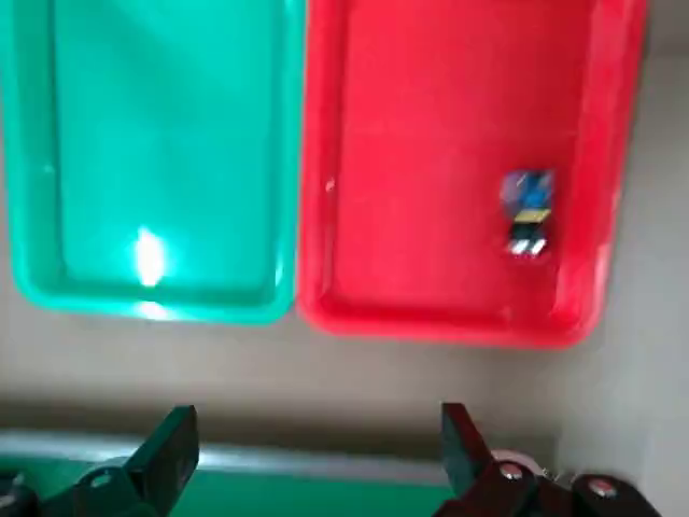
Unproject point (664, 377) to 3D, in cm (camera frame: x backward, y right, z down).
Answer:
(-38.8, 29.9, 11.0)

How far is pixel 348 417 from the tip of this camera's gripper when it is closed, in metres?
0.27

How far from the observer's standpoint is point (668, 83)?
13.99 inches

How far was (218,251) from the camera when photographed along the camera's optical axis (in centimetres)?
39.4

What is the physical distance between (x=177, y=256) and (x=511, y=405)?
1.154 ft

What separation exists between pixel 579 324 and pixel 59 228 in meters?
0.49

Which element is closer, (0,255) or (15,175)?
(15,175)

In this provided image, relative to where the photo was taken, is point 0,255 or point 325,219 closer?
point 325,219

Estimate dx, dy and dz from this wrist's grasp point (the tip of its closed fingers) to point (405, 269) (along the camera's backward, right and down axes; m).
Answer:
(-0.230, 0.063, -0.046)

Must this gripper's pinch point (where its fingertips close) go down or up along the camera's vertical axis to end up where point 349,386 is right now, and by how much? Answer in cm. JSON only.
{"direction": "down", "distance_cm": 6.8}

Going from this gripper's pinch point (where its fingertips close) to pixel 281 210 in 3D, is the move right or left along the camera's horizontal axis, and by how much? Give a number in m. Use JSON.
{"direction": "left", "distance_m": 0.048}

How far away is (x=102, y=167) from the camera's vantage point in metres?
0.39

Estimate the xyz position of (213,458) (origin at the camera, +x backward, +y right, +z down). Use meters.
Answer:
(-0.358, -0.114, 0.171)

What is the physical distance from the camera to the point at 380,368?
0.40 meters

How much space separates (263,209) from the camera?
0.39 metres

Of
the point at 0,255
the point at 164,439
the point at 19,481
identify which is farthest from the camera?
the point at 0,255

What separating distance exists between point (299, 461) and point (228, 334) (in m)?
0.14

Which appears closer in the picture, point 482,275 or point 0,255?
point 482,275

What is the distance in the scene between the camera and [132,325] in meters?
0.41

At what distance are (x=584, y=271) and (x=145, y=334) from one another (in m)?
0.41

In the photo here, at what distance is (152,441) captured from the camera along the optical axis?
0.379ft

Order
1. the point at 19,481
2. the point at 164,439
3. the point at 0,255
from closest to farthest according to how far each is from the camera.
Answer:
the point at 164,439 → the point at 19,481 → the point at 0,255

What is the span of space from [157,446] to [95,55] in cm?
39.7

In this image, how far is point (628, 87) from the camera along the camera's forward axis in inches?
12.87

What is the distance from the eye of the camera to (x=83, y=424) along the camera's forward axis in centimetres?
42.8

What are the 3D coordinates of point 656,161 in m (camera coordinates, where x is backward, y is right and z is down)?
(-0.364, 0.273, -0.088)

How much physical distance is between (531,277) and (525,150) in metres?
0.11
